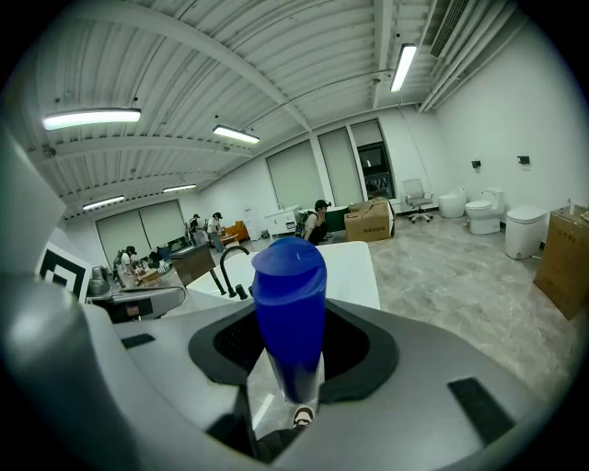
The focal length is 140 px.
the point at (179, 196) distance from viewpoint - 5.06 meters.
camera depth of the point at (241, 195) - 4.94 meters.
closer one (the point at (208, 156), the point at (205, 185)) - The point at (208, 156).
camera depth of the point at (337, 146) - 3.33 meters.
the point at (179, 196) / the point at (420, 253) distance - 7.91 meters.
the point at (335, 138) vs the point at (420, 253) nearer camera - The point at (420, 253).
